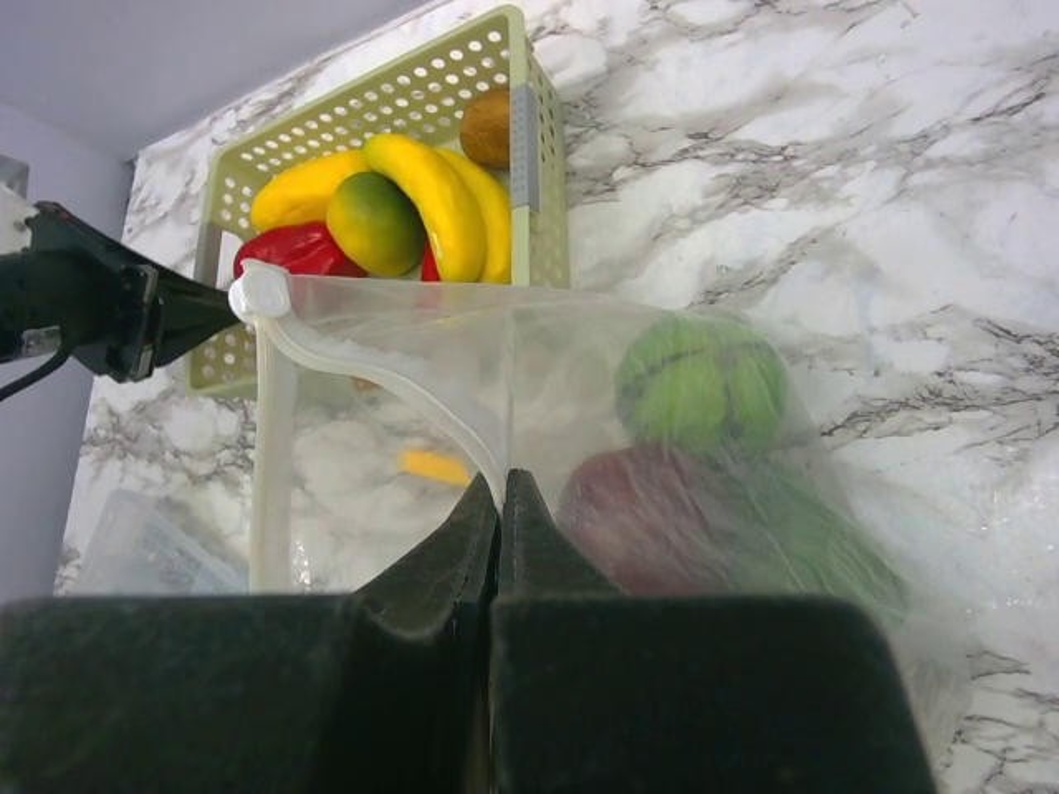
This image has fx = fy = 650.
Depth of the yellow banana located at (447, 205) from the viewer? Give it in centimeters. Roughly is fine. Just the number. 40
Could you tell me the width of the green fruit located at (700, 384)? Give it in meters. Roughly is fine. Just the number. 0.09
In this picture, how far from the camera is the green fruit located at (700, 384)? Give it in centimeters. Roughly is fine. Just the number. 34
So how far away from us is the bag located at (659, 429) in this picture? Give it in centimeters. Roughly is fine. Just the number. 34
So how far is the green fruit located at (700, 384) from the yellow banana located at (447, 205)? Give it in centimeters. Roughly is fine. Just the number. 19
